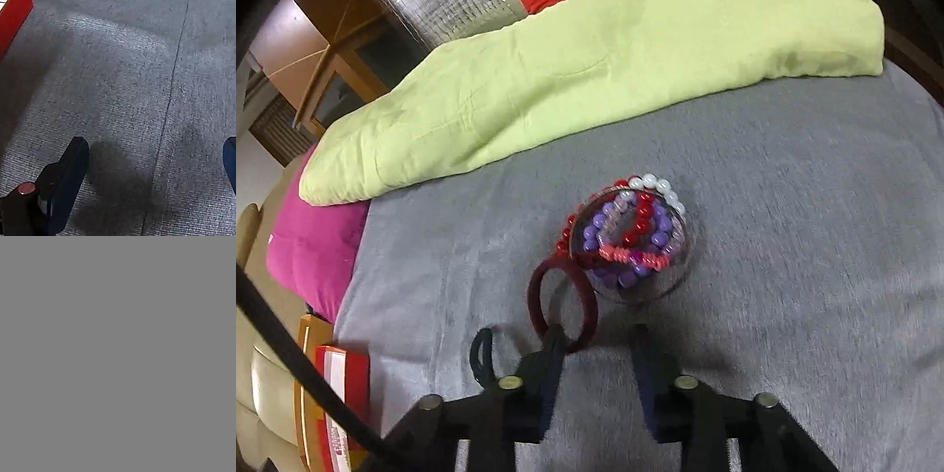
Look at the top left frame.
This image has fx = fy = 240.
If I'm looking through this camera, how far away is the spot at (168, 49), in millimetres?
172 mm

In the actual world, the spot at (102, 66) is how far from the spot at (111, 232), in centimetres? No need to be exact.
11 cm

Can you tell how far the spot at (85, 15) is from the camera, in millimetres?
180 mm

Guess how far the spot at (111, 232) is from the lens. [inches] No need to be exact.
5 in

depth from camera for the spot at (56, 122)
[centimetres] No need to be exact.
14 cm

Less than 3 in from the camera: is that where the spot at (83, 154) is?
no

